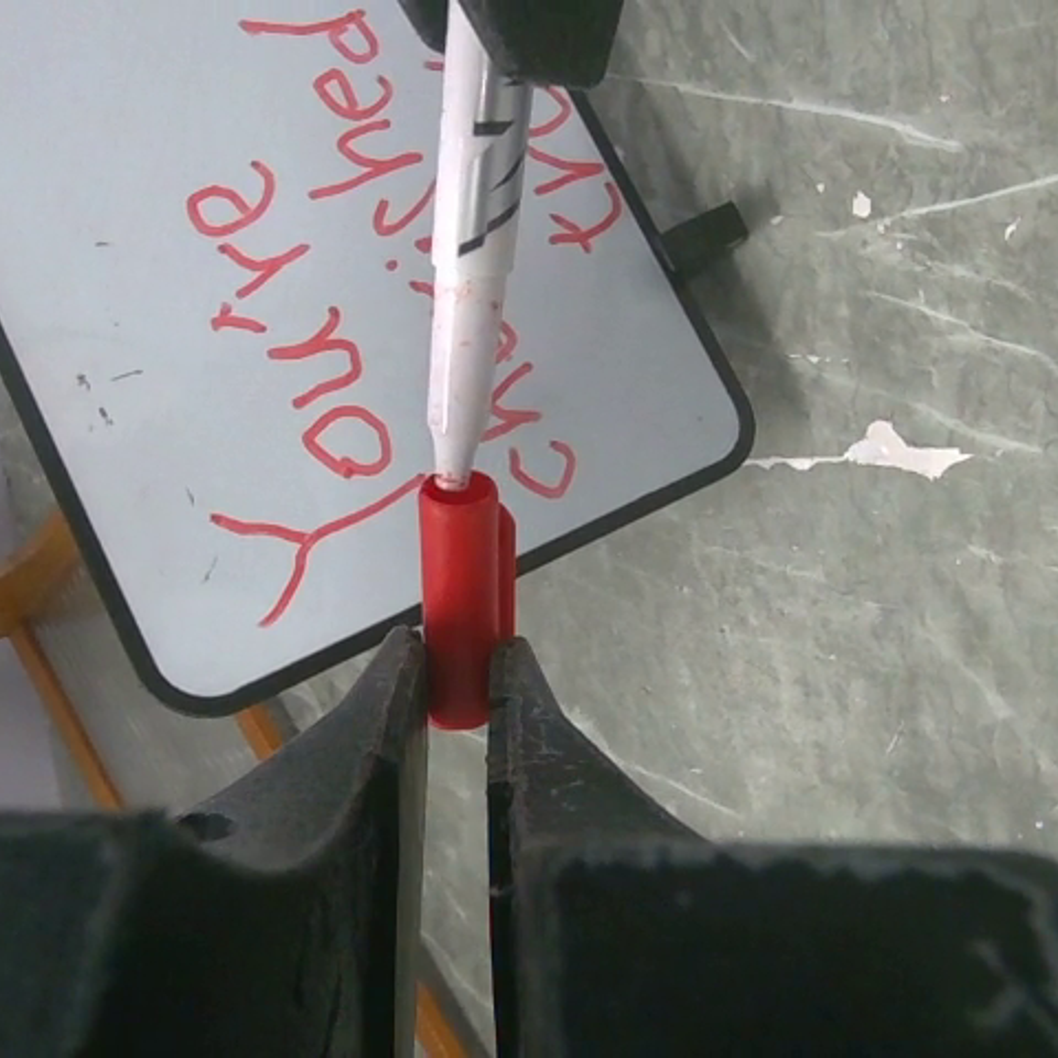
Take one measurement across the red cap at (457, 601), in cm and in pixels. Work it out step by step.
True span: about 1.2 cm
Endpoints: (421, 603), (505, 600)
Span in pixels = sqrt((505 - 421)^2 + (603 - 600)^2) = 84 px
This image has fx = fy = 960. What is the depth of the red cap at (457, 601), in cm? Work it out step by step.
Distance = focal length * true span / span in pixels = 960 * 1.2 / 84 = 13.7 cm
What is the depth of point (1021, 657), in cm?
31.0
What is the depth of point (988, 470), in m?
0.31
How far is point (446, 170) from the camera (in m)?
0.11
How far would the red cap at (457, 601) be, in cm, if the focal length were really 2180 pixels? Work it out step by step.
Distance = focal length * true span / span in pixels = 2180 * 1.2 / 84 = 31.1 cm
